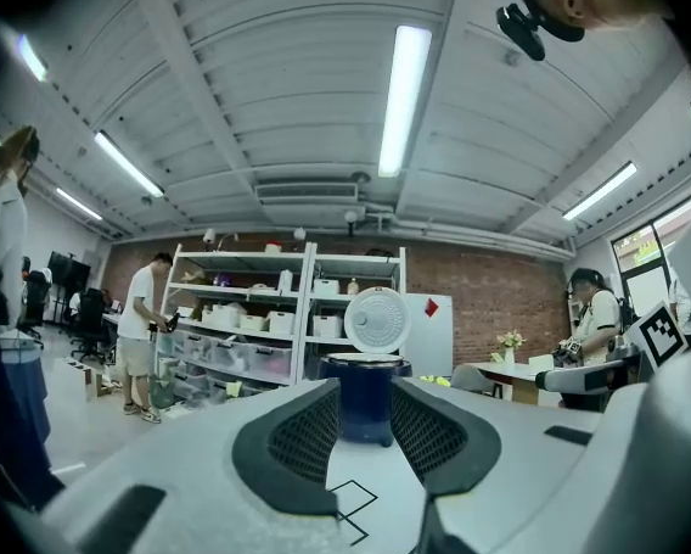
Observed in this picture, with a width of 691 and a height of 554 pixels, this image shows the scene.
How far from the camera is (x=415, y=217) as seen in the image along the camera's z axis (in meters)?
2.665

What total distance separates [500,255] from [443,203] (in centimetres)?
140.1

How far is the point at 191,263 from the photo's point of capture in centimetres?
228.1

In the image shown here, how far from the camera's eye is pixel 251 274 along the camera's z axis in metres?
2.525

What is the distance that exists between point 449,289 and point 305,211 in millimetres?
2237

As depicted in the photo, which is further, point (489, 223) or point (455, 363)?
point (489, 223)

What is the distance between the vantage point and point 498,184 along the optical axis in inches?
68.72

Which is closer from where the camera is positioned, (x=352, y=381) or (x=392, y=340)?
(x=352, y=381)

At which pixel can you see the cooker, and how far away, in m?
(365,395), 0.375 m

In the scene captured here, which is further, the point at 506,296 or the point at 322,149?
the point at 506,296

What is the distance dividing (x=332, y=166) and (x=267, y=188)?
2.841 ft

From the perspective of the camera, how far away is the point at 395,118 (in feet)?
3.462

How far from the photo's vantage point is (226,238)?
279.6 cm

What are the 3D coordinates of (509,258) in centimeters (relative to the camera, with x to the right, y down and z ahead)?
(278.1, -35.3, 247.5)

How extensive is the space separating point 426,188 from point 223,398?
330.4 cm

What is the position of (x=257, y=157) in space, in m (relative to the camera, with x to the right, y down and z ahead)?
(-1.035, -1.385, 1.860)

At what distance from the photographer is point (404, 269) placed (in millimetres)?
1810

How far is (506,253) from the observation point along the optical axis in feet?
8.213
